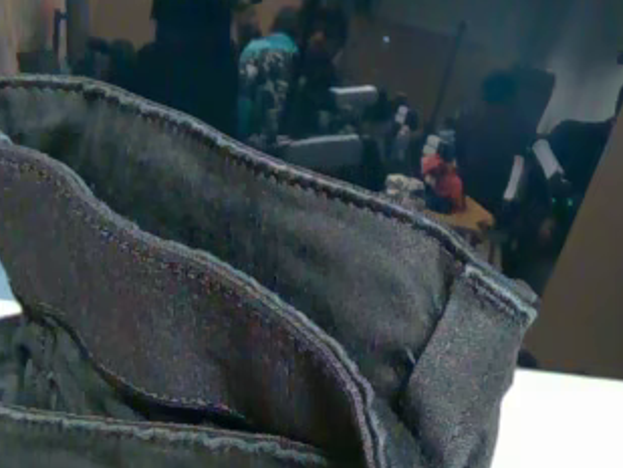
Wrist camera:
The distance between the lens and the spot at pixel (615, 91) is 681 millimetres.
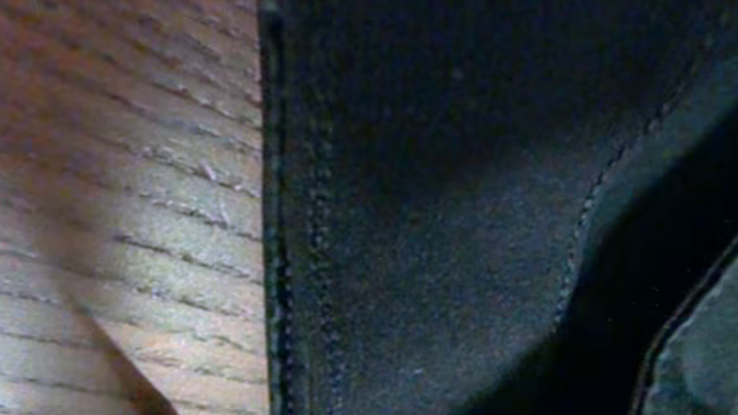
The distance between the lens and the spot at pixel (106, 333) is 85 millimetres.
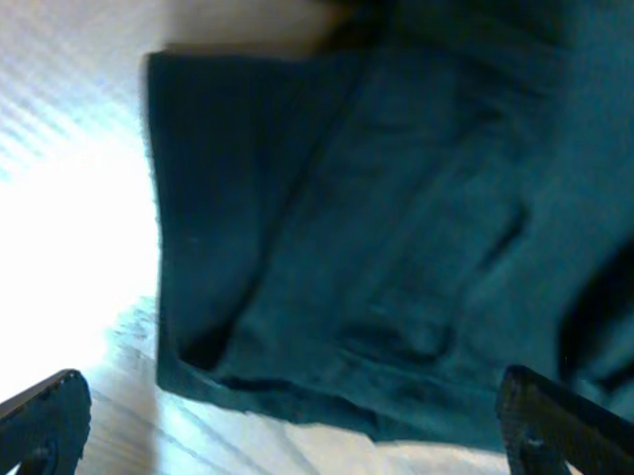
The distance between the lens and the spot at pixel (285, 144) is 166 millimetres.
